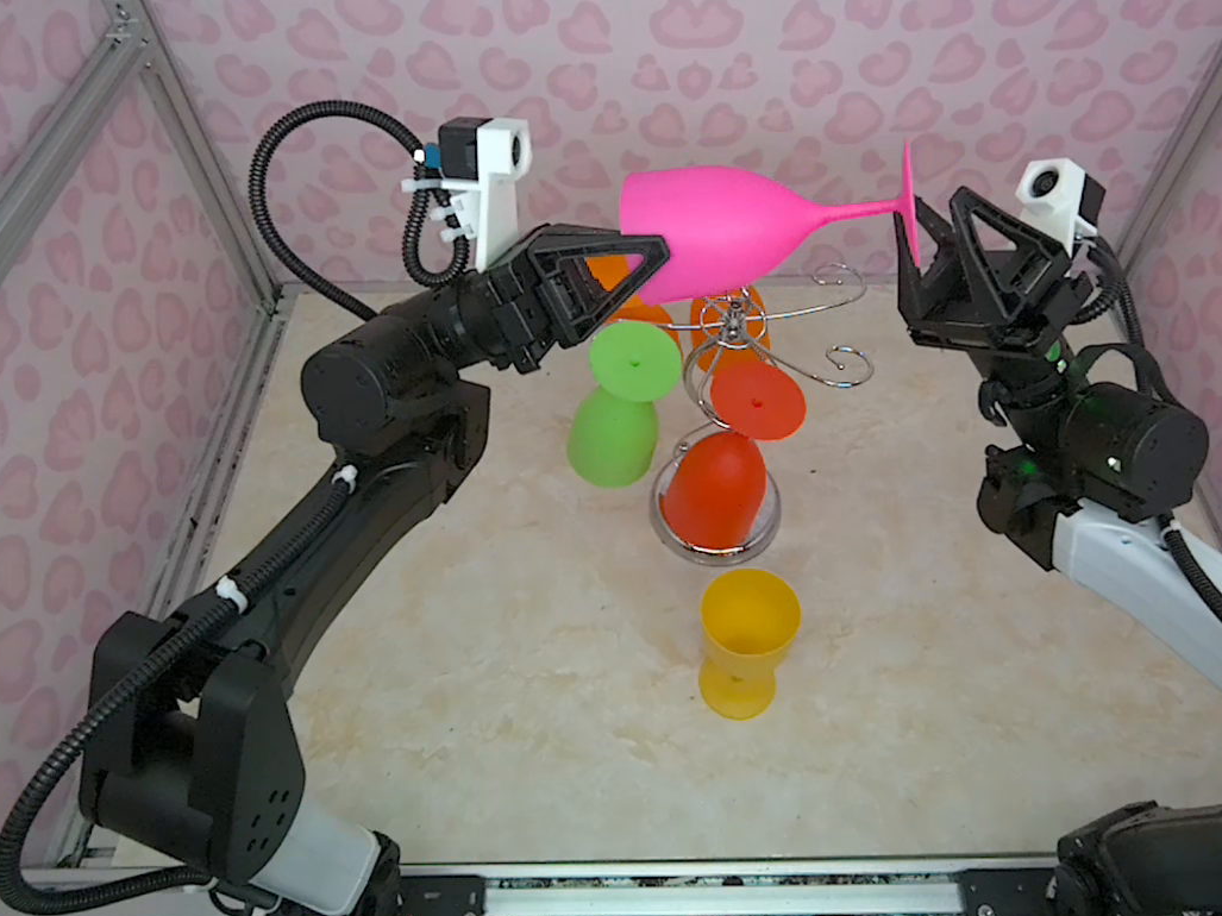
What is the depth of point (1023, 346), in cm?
52.6
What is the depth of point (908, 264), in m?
0.56
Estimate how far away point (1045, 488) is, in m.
0.59
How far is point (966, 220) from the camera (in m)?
0.51
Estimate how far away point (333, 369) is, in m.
0.51
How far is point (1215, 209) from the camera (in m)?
1.07
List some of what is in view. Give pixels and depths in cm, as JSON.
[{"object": "yellow plastic wine glass", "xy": [749, 619], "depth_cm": 82.2}, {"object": "green plastic wine glass", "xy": [633, 364], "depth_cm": 71.3}]
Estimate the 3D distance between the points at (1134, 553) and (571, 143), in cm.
77.5
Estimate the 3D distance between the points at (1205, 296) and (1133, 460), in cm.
72.3
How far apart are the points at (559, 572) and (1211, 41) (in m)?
0.93
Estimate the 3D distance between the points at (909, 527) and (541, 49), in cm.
67.5
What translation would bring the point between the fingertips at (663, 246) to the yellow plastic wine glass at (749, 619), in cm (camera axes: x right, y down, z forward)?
8.5, 30.6, 30.0
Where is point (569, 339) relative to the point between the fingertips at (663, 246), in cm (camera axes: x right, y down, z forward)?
-5.7, 5.4, 1.9
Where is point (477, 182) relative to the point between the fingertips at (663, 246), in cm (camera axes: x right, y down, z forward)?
-10.7, -3.6, -0.8
